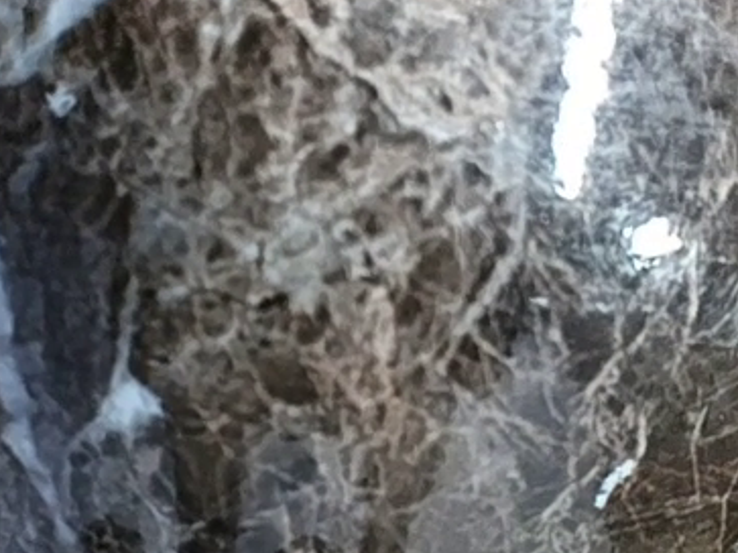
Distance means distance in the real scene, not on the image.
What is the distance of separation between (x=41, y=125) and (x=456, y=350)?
47 mm

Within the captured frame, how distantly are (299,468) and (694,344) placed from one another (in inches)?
1.90

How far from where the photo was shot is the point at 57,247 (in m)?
0.064

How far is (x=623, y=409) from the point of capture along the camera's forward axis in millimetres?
79

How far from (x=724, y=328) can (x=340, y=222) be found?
47 mm

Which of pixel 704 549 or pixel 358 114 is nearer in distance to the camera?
pixel 358 114

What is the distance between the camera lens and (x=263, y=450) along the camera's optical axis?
7.7 cm

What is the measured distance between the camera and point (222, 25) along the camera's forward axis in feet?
0.185

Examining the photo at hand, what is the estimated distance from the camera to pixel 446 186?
6.5 cm

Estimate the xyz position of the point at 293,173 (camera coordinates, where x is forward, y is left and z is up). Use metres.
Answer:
(0.063, 0.007, 0.009)

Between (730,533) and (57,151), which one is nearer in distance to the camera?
(57,151)

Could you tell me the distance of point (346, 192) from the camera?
6.4 cm

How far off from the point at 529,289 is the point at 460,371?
12mm

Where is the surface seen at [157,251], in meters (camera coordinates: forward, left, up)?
(0.065, 0.020, 0.003)

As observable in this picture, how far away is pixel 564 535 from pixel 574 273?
40mm

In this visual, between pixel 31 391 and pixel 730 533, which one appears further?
pixel 730 533

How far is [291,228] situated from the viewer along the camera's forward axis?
0.215 ft

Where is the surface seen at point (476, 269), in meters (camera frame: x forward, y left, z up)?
(0.069, -0.011, 0.001)

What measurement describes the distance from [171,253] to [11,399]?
0.028 metres

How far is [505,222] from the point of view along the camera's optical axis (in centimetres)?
6.7

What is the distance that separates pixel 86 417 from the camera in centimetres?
7.4
